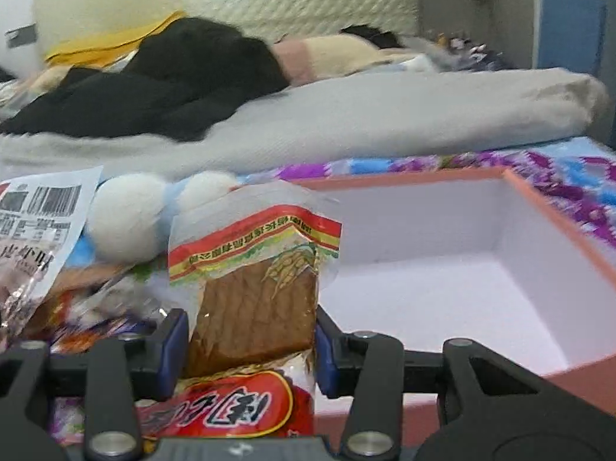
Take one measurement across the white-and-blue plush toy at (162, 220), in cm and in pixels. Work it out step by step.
Physical size ≈ 9.8 cm
Opposite edges: (161, 178), (163, 253)
Apparent size = √((163 - 161)² + (253 - 178)²) = 75 px
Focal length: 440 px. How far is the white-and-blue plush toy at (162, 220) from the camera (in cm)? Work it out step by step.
Depth = focal length · physical size / apparent size = 440 · 9.8 / 75 = 57.5 cm
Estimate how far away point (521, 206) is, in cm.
42.2
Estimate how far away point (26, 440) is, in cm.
5.3
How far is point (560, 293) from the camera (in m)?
0.349
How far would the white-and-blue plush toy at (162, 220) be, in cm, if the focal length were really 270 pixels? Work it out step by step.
Depth = focal length · physical size / apparent size = 270 · 9.8 / 75 = 35.3 cm
